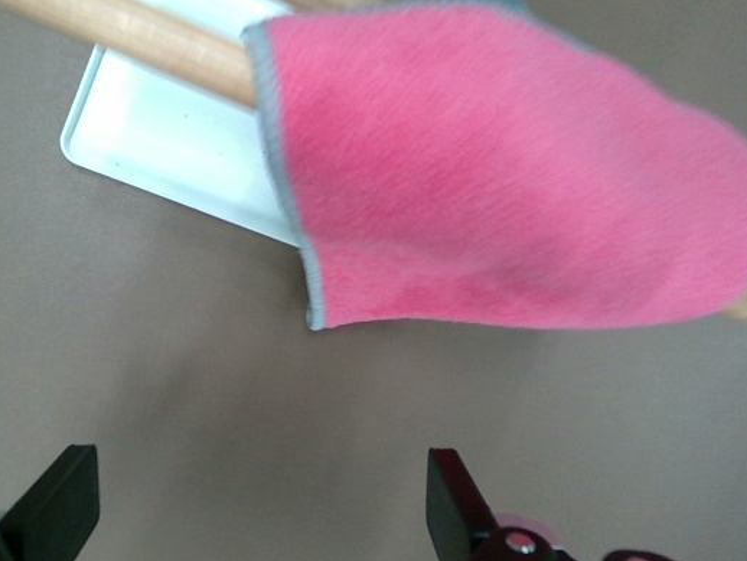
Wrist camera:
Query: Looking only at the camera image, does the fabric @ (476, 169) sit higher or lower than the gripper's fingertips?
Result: Higher
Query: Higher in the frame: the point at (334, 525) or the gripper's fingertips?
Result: The gripper's fingertips
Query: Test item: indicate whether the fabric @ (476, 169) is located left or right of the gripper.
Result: Right
